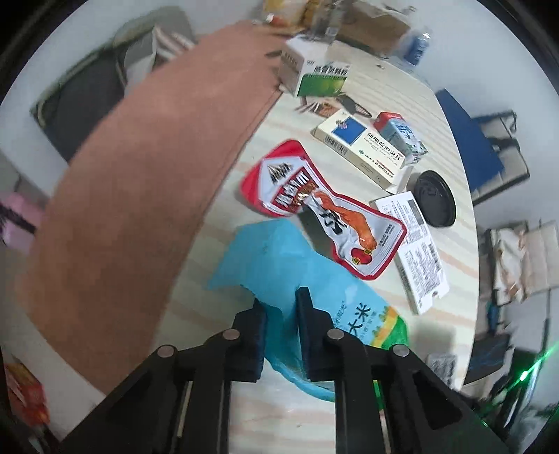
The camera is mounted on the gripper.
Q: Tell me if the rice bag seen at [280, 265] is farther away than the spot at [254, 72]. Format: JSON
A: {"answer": false}
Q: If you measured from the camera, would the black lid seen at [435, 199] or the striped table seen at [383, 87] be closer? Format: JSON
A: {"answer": "black lid"}
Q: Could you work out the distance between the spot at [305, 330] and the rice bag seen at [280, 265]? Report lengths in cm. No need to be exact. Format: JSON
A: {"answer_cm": 5}
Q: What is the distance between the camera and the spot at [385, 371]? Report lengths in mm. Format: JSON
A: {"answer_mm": 66}
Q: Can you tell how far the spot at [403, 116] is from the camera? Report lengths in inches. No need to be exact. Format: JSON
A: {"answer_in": 17}
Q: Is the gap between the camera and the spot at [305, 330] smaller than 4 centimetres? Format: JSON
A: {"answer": false}
